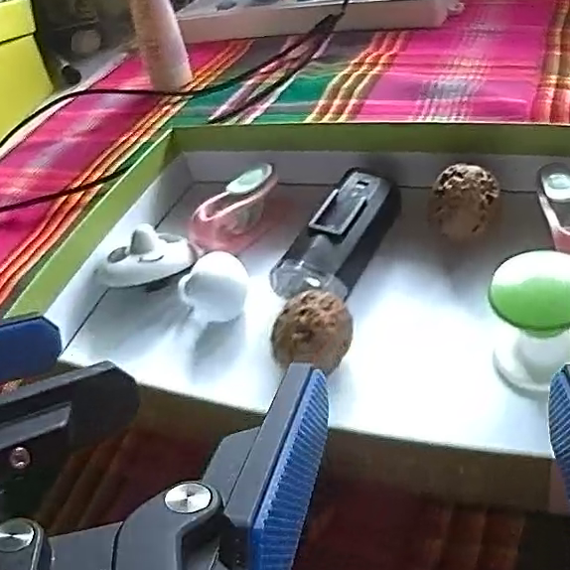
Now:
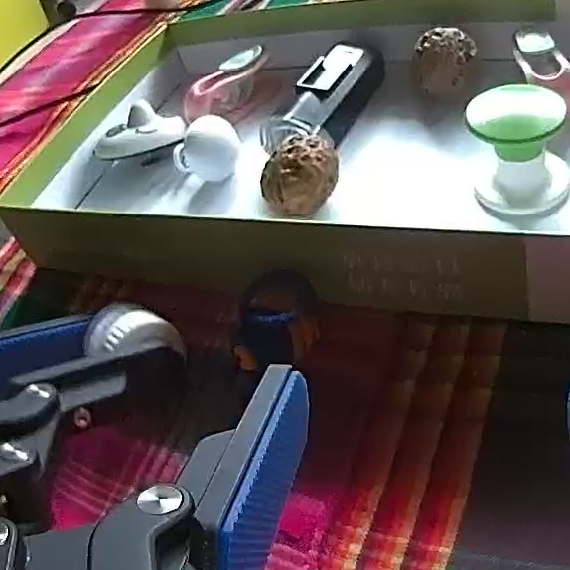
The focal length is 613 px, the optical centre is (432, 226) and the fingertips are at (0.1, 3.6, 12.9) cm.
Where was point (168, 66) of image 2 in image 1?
[173, 173]
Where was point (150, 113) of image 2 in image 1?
[154, 238]
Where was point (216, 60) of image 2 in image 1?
[224, 176]
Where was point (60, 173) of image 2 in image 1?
[60, 295]
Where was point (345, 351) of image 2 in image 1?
[360, 535]
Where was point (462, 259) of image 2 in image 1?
[483, 468]
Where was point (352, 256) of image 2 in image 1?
[369, 452]
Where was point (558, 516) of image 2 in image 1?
out of view
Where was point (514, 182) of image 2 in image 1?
[537, 355]
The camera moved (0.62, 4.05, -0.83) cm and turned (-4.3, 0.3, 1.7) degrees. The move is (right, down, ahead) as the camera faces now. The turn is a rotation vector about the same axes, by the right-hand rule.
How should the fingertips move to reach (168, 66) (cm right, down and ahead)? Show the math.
Match in image 1: (173, 173)
Lens distortion: too large to triangulate
Depth: about 29.7 cm
Right of the camera: about -14.1 cm
Down from the camera: about -8.6 cm
From the fingertips = (right, down, depth) - fingertips = (-14.1, -8.6, 29.7) - (0.1, 3.6, 12.9) = (-14.2, -12.2, 16.8) cm
Would the fingertips close on that exact spot? no
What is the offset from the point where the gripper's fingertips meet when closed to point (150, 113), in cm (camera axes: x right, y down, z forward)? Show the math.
Match in image 1: (154, 238)
Lens distortion: too large to triangulate
Depth: about 24.3 cm
Right of the camera: about -12.3 cm
Down from the camera: about -4.9 cm
From the fingertips = (right, down, depth) - fingertips = (-12.3, -4.9, 24.3) - (0.1, 3.6, 12.9) = (-12.4, -8.5, 11.4) cm
Would the fingertips close on that exact spot? no
